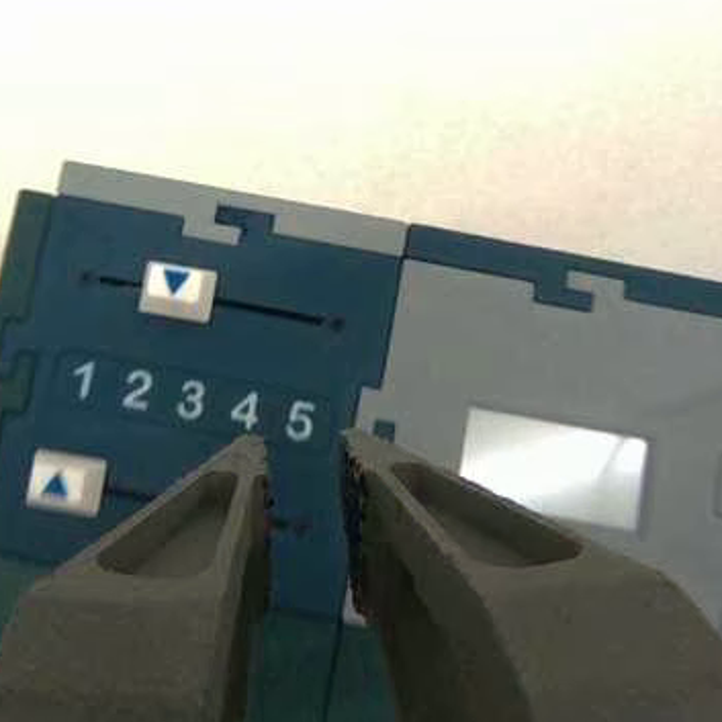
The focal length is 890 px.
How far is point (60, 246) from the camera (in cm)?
24.8
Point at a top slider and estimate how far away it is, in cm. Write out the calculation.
Position in the image: (174, 285)
Endpoints: (141, 285), (213, 298)
Size in pixels = √((213 − 141)² + (298 − 285)²) = 73 px
Real size ≈ 2.0 cm
Depth = focal length × real size ÷ size in pixels = 890 × 2.0 ÷ 73 = 24.4 cm
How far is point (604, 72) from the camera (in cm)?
34.6
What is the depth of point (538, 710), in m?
0.071
